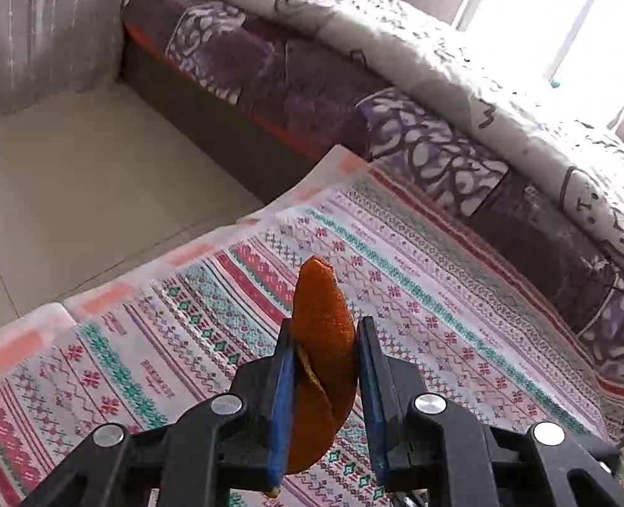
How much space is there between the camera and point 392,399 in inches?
3.23

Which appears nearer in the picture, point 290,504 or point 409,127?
point 290,504

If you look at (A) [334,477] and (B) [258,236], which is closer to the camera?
(A) [334,477]

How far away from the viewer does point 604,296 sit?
0.493m

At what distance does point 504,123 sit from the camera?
0.604 m

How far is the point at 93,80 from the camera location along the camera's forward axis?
1.025m

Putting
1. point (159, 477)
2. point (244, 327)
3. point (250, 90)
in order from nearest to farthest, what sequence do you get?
1. point (159, 477)
2. point (244, 327)
3. point (250, 90)

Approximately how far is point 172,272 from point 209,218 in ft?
1.595

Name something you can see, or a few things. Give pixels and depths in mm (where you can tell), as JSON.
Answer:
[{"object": "grey-white duvet", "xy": [399, 28]}, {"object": "patterned cloth", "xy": [223, 324], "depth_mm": 365}, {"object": "grey covered chair", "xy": [22, 22]}, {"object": "orange peel", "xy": [321, 355], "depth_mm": 106}]

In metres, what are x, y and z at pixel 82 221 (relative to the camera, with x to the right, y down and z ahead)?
(-0.494, -0.063, 0.729)

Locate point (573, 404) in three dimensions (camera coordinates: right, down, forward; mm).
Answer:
(353, 212, 410)

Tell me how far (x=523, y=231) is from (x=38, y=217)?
3.083ft

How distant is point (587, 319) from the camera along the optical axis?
50.4cm

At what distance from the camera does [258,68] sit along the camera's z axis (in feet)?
2.375

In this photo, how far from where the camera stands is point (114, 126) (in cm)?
95.8

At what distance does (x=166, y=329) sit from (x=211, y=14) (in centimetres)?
81.1

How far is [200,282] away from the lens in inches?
15.13

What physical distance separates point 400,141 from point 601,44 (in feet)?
7.441
